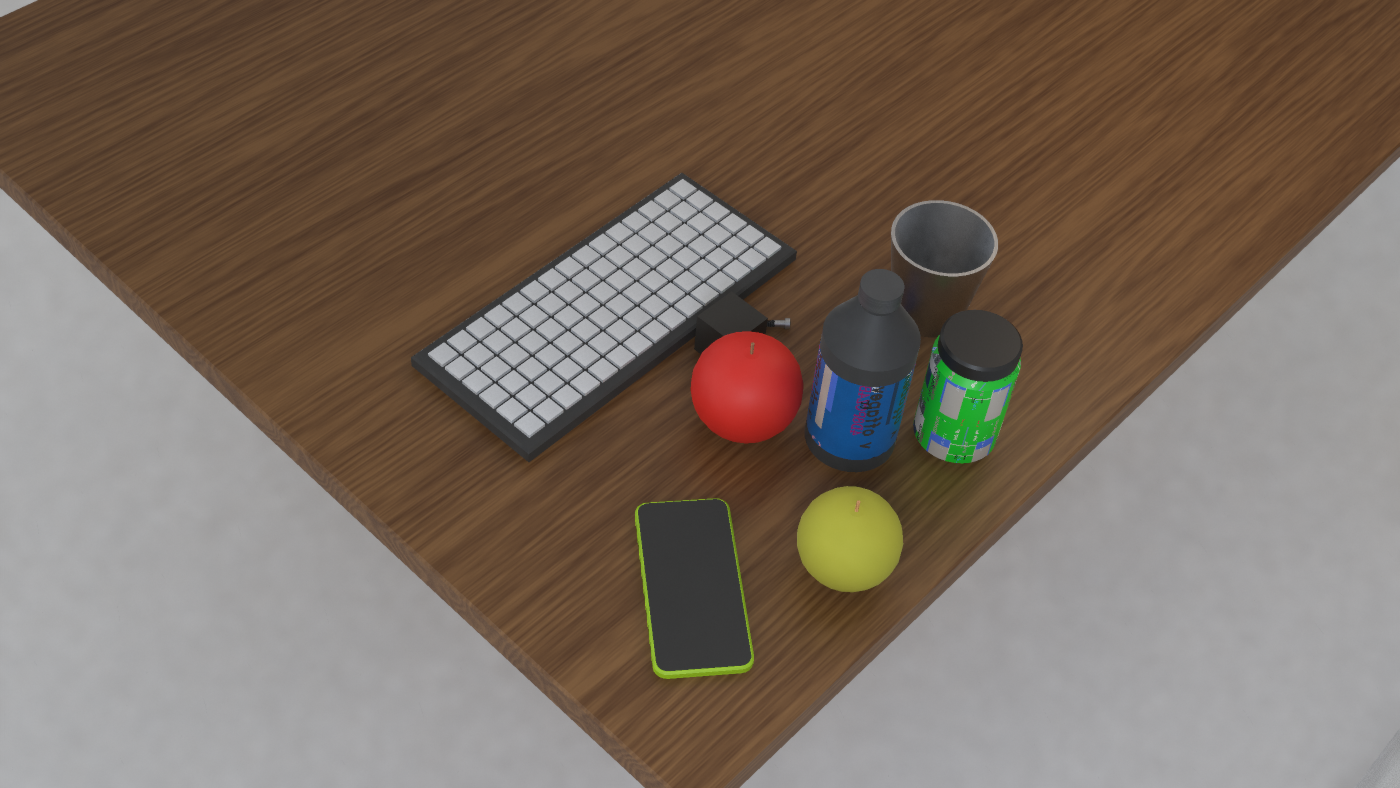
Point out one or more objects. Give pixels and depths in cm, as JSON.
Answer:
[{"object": "phone", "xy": [693, 589], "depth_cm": 112.1}, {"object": "jar", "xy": [968, 386], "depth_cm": 114.5}]

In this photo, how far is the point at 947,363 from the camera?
3.761 feet

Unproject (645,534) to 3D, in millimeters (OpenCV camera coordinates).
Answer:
(-38, 99, 1147)

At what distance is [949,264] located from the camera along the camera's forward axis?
1.311m

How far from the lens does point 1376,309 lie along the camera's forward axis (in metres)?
2.233

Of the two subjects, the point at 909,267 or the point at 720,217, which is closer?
the point at 909,267

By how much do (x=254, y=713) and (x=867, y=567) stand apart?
0.899 m

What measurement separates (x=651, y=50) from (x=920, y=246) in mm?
362

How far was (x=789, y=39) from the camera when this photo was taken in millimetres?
1530

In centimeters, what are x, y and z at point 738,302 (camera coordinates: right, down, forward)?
(3.0, -7.1, 125.6)

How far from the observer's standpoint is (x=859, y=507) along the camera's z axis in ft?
3.611

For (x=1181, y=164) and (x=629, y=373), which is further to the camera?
(x=1181, y=164)

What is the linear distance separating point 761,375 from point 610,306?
168 millimetres

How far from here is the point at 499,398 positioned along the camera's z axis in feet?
3.960

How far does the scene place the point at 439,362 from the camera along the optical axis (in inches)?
48.26

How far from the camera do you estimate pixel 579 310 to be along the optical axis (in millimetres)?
1270

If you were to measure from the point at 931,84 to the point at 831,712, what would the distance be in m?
0.697

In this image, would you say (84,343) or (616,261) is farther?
(84,343)
